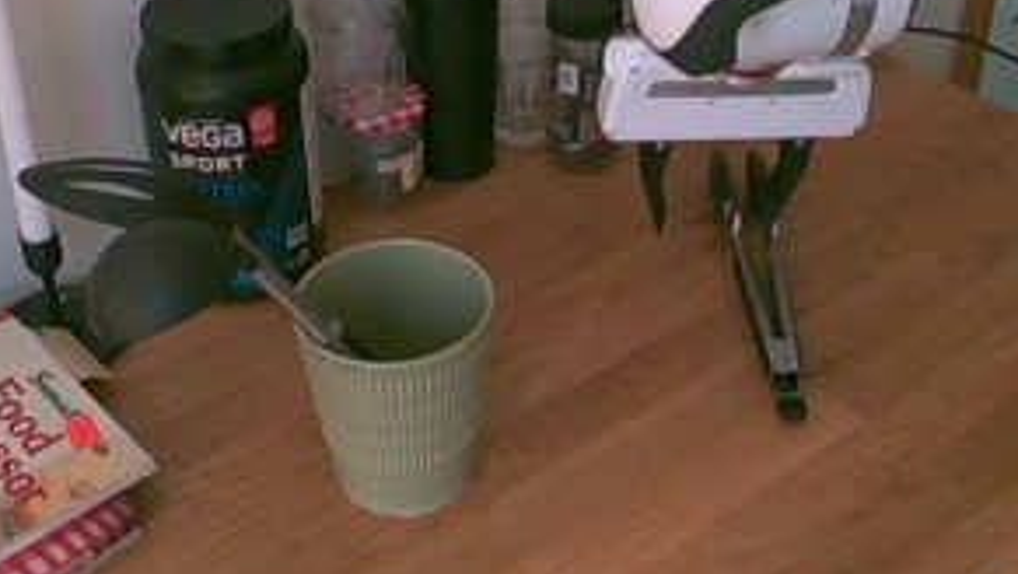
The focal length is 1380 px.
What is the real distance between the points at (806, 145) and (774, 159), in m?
0.029
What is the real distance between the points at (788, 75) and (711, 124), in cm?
6.6
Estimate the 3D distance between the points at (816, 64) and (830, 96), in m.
0.041
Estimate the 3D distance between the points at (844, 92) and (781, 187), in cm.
9.7
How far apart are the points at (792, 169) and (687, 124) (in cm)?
10.2
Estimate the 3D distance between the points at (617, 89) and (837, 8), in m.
0.206
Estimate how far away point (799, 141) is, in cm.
103.7
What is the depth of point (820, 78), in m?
1.000
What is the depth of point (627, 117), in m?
1.003
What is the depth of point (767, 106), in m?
1.008
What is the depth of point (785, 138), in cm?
103.4
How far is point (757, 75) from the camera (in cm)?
97.5
